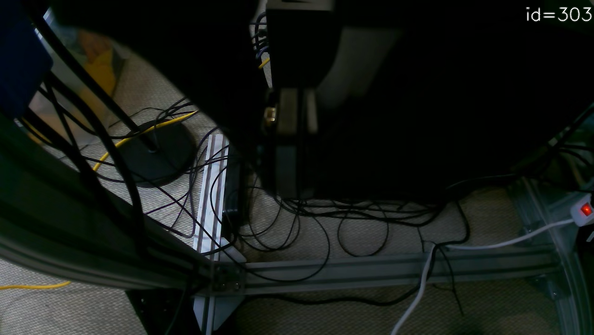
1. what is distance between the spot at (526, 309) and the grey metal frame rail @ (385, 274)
roughly 34.7 cm
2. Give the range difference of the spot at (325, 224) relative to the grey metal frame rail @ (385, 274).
Estimated 10.7 cm.
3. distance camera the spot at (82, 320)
Estimated at 56.6 cm.
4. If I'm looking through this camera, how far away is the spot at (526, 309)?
That's 56.2 cm.
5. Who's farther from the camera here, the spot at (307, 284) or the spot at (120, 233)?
My answer is the spot at (307, 284).
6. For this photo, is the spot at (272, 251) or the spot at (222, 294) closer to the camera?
The spot at (222, 294) is closer to the camera.
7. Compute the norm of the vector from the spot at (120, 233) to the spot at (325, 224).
Looks like 49.7 cm.
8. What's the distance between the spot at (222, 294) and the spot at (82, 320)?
The distance is about 35.4 cm.
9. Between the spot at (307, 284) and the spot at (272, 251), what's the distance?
About 12.2 cm.
